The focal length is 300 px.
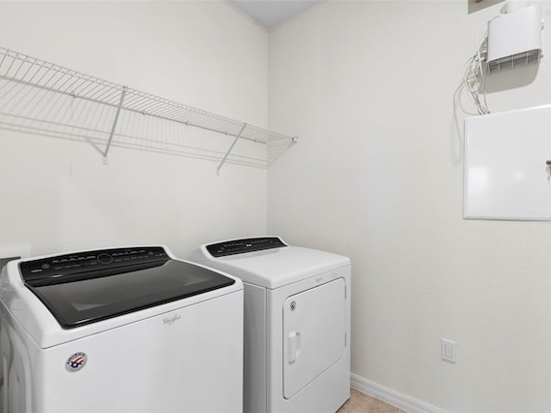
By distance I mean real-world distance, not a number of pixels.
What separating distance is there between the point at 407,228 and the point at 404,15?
1.35 metres

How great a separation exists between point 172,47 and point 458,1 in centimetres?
172

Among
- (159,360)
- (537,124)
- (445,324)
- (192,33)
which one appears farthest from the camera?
(192,33)

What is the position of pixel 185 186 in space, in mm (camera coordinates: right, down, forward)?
(-602, -134, 2007)

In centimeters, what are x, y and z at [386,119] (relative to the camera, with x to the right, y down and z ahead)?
(73, -57, 192)

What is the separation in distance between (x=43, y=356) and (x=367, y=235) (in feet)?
5.74

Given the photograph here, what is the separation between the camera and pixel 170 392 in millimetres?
1061

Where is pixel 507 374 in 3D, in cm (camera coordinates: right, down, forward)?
(121, 87, 150)

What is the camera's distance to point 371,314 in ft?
6.54

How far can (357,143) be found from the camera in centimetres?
206

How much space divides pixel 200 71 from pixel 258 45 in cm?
75

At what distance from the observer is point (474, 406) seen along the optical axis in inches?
63.0

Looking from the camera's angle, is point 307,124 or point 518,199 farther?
point 307,124

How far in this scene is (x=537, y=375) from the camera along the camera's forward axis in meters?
1.42

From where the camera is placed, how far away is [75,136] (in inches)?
60.1

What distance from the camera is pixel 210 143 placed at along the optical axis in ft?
7.11

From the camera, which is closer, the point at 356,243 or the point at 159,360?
the point at 159,360

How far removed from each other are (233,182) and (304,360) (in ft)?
4.43

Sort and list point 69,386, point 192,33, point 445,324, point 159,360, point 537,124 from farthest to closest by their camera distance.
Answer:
point 192,33
point 445,324
point 537,124
point 159,360
point 69,386

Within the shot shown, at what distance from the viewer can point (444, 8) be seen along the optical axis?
1684mm

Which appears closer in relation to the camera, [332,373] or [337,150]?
[332,373]

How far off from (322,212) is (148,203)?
1.21 metres

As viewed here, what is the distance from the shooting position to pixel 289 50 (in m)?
2.47
